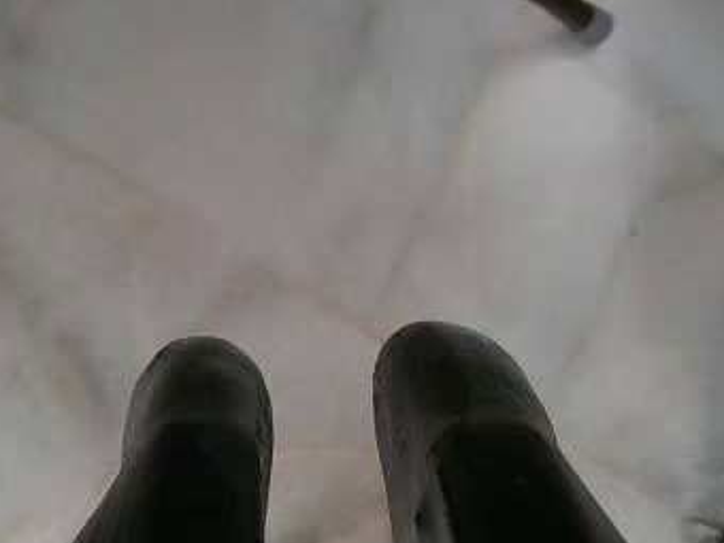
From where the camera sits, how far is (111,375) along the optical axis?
2.144 feet

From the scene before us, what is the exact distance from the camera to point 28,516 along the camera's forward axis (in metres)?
0.64

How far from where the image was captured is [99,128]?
682 mm

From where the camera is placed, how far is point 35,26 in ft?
2.28

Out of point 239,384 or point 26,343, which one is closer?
point 239,384

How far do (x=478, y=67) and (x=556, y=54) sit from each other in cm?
6.2

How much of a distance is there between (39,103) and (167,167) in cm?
11.7

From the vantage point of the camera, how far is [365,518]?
0.65m

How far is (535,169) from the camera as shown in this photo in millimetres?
705

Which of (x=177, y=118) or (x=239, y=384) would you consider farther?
(x=177, y=118)

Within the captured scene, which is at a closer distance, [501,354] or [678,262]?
[501,354]

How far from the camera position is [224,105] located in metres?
0.70

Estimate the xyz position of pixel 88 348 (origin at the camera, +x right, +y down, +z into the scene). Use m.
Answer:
(-0.215, 0.060, 0.655)

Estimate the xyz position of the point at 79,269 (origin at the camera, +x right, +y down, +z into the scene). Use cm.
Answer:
(-22.3, -0.2, 66.3)

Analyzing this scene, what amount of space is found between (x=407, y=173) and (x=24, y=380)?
0.34 meters

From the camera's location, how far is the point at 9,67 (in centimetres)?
68.4

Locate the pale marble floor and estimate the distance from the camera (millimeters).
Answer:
(109, 211), 671 millimeters

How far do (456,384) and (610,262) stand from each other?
62.5 centimetres
